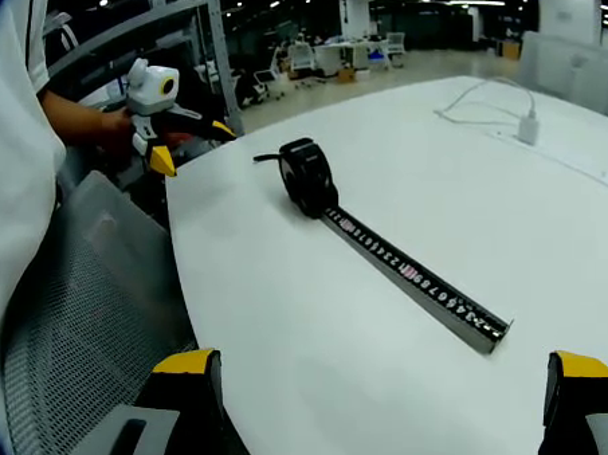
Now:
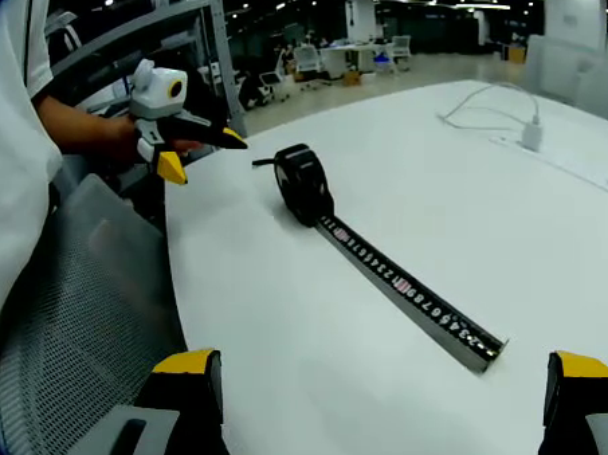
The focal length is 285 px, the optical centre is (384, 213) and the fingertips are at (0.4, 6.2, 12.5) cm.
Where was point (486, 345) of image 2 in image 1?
[491, 326]
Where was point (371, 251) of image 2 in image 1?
[376, 240]
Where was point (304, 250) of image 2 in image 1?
[308, 241]
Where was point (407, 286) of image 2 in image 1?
[413, 272]
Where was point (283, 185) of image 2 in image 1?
[288, 179]
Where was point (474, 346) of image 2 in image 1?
[480, 328]
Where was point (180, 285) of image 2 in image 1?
[184, 280]
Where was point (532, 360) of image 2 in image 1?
[534, 341]
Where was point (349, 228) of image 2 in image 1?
[355, 219]
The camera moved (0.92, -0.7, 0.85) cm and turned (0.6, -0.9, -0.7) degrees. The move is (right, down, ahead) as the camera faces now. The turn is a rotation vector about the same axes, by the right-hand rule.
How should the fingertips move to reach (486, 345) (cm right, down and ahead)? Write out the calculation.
Match in image 1: (491, 326)
Lens distortion: too large to triangulate
Depth by eye ≈ 18.5 cm
Right of the camera ≈ 7.5 cm
Down from the camera ≈ 9.7 cm
From the fingertips = (right, down, depth) - fingertips = (7.5, 9.7, 18.5) - (0.4, 6.2, 12.5) = (7.1, 3.5, 6.0) cm
Would closing now pinch that exact spot? no
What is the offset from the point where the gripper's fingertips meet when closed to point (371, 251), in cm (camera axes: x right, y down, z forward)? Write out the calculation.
Match in image 1: (376, 240)
Lens distortion: small
Without the rotation = (376, 240) rotated by (-0.6, 0.9, 0.7) degrees = (380, 243)
Shift in x = 380 - 371 = 9 px, too small to triangulate
Depth by eye ≈ 27.8 cm
Right of the camera = (x - centre x) * depth / focal length = (371 - 384) * 27.8 / 285 = -1.3 cm
Down from the camera = (y - centre y) * depth / focal length = (251 - 213) * 27.8 / 285 = 3.7 cm
From the fingertips = (right, down, depth) - fingertips = (-1.3, 3.7, 27.8) - (0.4, 6.2, 12.5) = (-1.7, -2.5, 15.3) cm
Would closing now pinch that exact spot? no
